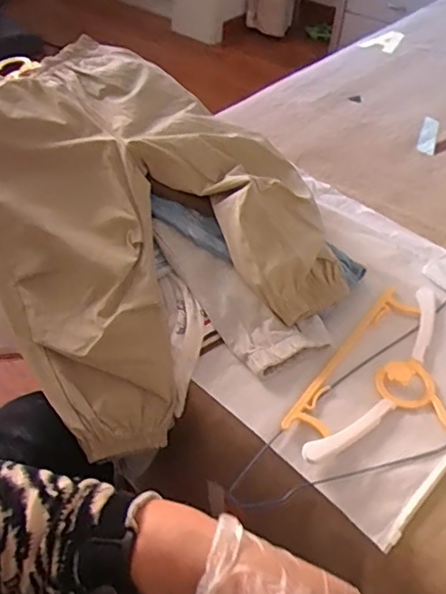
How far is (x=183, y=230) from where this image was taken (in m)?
0.638

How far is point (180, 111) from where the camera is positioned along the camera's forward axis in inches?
27.96

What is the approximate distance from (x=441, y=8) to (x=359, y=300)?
1.023 meters

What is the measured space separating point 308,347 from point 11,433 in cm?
31.3

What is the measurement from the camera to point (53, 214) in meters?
0.637

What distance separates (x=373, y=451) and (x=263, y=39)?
7.331ft

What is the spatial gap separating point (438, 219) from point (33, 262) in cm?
52.4

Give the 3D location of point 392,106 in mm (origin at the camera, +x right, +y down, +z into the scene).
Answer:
(291, -329, 966)

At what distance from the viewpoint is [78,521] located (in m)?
0.368

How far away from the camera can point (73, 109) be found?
671 mm

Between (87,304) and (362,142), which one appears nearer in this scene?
(87,304)

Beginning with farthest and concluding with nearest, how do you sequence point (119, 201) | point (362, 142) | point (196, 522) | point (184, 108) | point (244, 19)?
point (244, 19) > point (362, 142) > point (184, 108) > point (119, 201) > point (196, 522)

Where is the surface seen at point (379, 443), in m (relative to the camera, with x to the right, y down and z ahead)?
(0.144, 0.135, 0.525)

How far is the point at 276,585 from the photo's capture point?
329 millimetres

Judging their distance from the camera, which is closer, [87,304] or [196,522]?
[196,522]

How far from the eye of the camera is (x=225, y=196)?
0.625 meters

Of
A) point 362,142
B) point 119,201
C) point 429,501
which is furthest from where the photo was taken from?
point 362,142

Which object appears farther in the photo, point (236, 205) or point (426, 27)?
point (426, 27)

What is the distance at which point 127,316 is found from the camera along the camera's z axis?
0.580 m

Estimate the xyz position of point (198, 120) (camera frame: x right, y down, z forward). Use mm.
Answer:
(-31, -219, 685)

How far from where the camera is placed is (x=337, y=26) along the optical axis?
7.041ft

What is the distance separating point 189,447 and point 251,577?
1.224ft

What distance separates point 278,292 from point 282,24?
2.321 m
